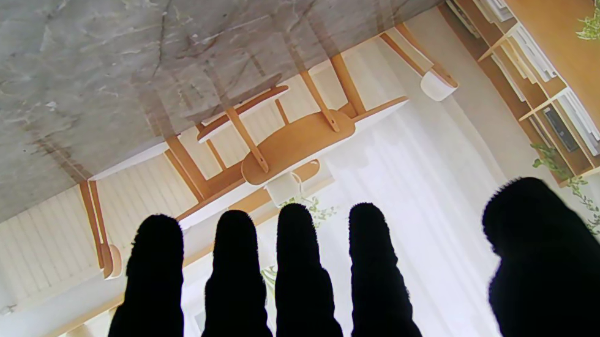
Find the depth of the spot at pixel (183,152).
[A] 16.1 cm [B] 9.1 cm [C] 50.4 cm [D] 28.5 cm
[C] 50.4 cm
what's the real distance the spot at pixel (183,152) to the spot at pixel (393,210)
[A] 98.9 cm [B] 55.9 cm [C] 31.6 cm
[C] 31.6 cm
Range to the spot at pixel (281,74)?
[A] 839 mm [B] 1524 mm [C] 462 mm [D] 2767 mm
[C] 462 mm
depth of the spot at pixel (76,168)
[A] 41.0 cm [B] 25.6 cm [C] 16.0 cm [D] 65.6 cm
[A] 41.0 cm
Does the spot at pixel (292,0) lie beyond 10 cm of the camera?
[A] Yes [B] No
[A] Yes
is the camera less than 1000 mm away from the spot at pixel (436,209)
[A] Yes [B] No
[A] Yes
